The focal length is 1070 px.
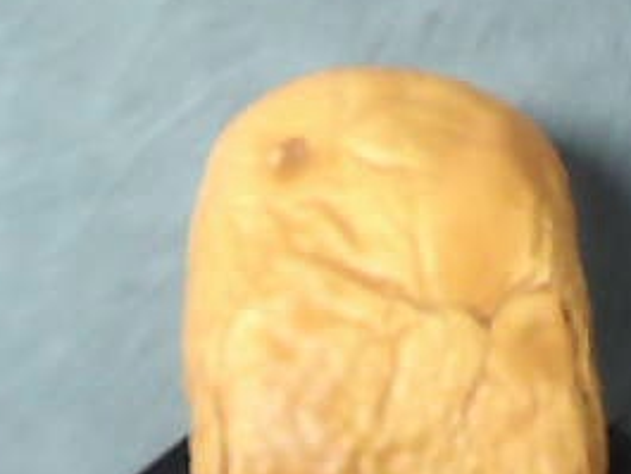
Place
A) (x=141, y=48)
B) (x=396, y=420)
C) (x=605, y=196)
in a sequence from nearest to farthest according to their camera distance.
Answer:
(x=396, y=420) → (x=605, y=196) → (x=141, y=48)

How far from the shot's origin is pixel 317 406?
10.5 cm

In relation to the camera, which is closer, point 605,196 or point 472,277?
point 472,277

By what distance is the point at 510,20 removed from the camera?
162 millimetres

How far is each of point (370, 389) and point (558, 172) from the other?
0.036 m

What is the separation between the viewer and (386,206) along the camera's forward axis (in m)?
0.111

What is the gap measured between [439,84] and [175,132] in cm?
6.4

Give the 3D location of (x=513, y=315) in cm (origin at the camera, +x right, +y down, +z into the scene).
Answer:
(2.0, 0.8, 10.7)

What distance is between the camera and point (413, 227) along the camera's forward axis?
10.9cm

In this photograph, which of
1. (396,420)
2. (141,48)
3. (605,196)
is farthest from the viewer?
(141,48)

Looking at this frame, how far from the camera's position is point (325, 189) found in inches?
4.45

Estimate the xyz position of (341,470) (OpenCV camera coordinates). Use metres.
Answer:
(0.003, 0.022, 0.103)

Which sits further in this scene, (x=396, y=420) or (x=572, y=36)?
(x=572, y=36)

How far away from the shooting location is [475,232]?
110 mm

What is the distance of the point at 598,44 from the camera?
0.519 feet

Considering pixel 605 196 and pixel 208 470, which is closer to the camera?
pixel 208 470

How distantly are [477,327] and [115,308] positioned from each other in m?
0.082

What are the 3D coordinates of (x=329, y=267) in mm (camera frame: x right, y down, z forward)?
(1, 3, 109)

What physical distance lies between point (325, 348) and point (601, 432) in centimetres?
2.9

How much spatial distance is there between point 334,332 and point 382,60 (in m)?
0.072

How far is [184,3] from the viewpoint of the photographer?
0.583 feet

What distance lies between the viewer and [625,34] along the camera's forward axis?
0.516 feet
